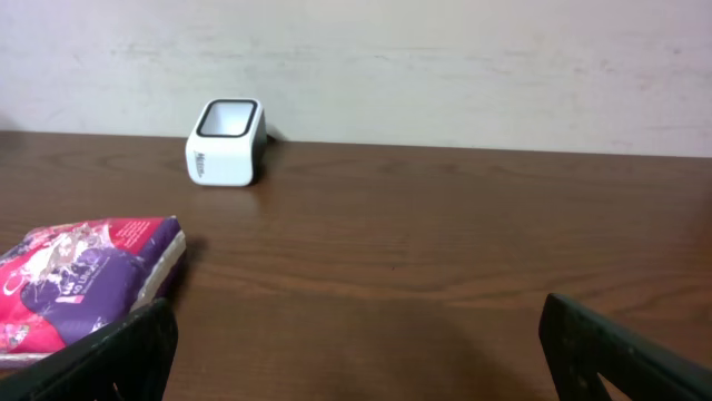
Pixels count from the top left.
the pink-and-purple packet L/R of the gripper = left
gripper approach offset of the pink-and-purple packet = 0.144 m
